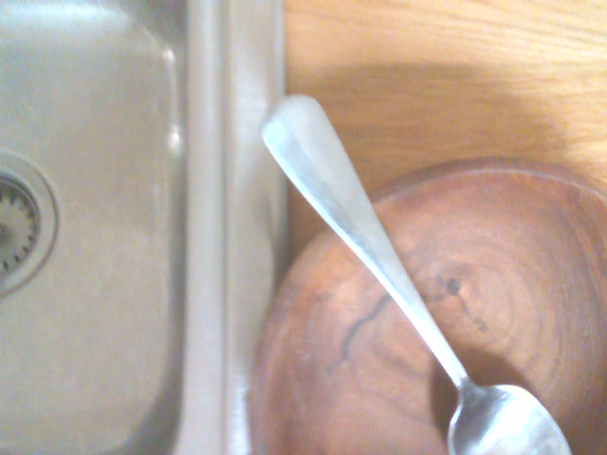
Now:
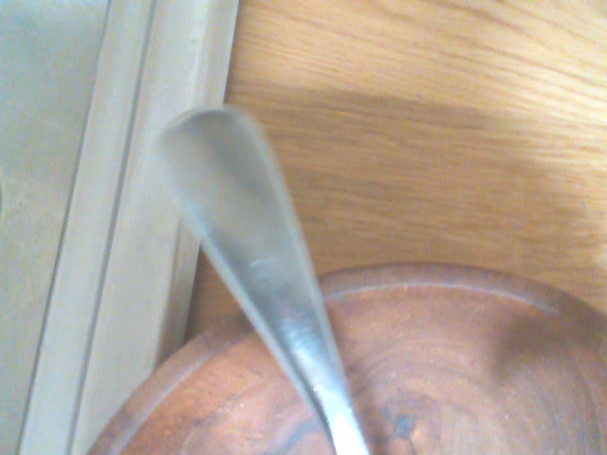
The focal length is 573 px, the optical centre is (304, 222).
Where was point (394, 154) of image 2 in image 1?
[412, 104]
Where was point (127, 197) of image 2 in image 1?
[230, 162]
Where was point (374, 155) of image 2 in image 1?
[398, 107]
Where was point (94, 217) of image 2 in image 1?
[209, 180]
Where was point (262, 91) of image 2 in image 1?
[310, 73]
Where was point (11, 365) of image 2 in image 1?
[170, 293]
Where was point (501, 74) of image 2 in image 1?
[478, 36]
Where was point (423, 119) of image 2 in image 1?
[429, 76]
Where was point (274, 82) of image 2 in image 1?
[318, 66]
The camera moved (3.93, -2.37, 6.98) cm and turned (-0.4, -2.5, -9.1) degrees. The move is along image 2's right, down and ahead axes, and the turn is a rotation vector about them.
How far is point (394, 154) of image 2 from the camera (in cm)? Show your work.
In image 1: (412, 104)
Lens distortion: small
With the camera's turn undone = (412, 104) rotated by (0.4, 2.5, 9.1) degrees = (456, 119)
Shift in x = 456 − 394 = 62 px
Pixels from centre = 456 − 304 = 152 px
Depth = (focal length × move right − pixels from centre × move ahead) ÷ shift = (573 × 3.93 − 152 × 6.98) ÷ 62 = (2251.89 − 1060.96) ÷ 62 = 1190.93 ÷ 62 = 19.2 cm
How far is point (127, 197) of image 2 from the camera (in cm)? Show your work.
In image 1: (230, 162)
Lens distortion: small
With the camera's turn undone = (230, 162) rotated by (0.4, 2.5, 9.1) degrees = (266, 149)
Shift in x = 266 − 127 = 139 px
Pixels from centre = 266 − 304 = -38 px
Depth = (focal length × move right − pixels from centre × move ahead) ÷ shift = (573 × 3.93 − (-38) × 6.98) ÷ 139 = (2251.89 − (-265.24)) ÷ 139 = 2517.13 ÷ 139 = 18.1 cm
